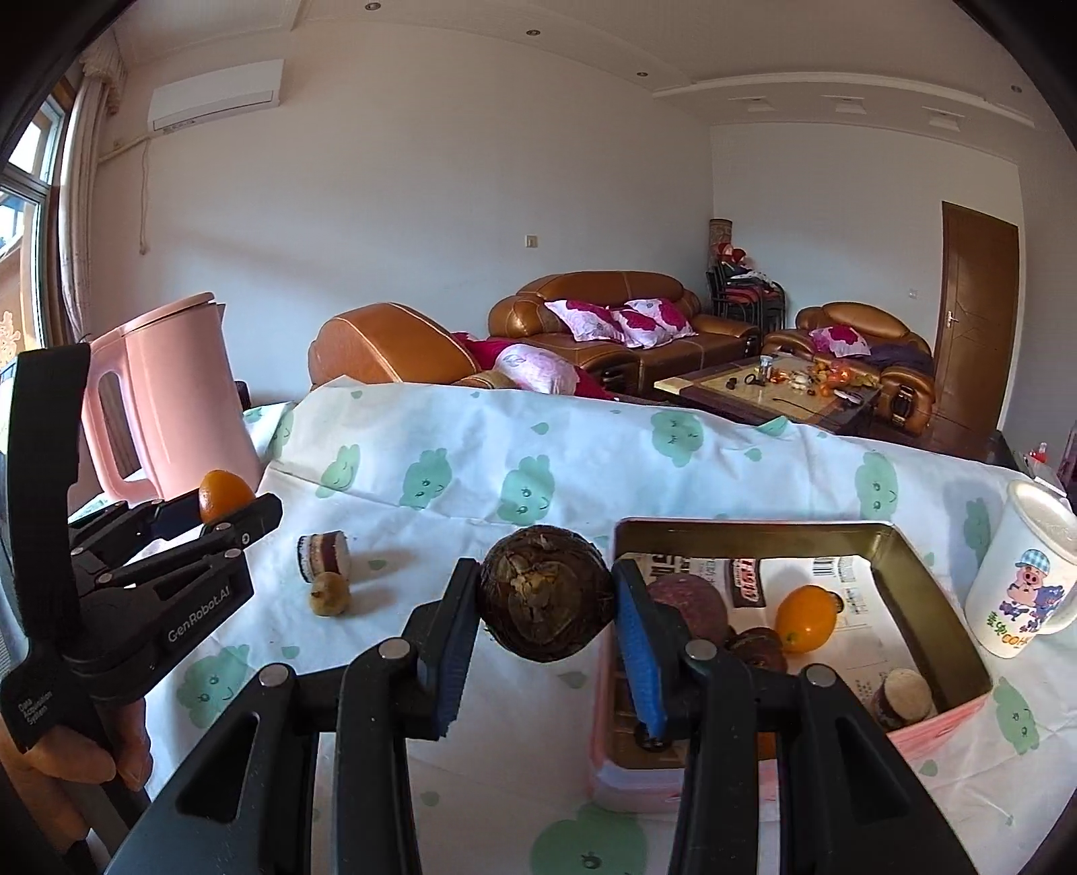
<question>If someone who confuses left with right were asked to point at the object on the left here, which would they point at, the round brown rough-skinned fruit at (546, 593) or the small orange fruit at (805, 618)?</question>
<answer>the small orange fruit</answer>
<question>Seen from the camera, which direction should I sweep my arm to get from the worktop at (472, 485) over to the small orange fruit at (805, 618): left or right?</question>
<answer>right</answer>
<question>If a sheet were pulled sideways across the picture so it covered the small yellow-brown round fruit at (328, 594) before the round brown rough-skinned fruit at (546, 593), which side would it come from, left or right?</question>
<answer>left</answer>
<question>Does the small yellow-brown round fruit at (328, 594) fail to be nearer the lens than the round brown rough-skinned fruit at (546, 593)?</question>
<answer>yes</answer>
<question>Suppose a cable pulls the worktop at (472, 485) and the small yellow-brown round fruit at (328, 594) toward the lens at the same speed. Does the small yellow-brown round fruit at (328, 594) arrive first?</question>
<answer>yes</answer>
<question>Which of the small orange fruit at (805, 618) or the worktop at (472, 485) has the larger y coordinate if y increases downward in the image?</question>
<answer>the small orange fruit</answer>
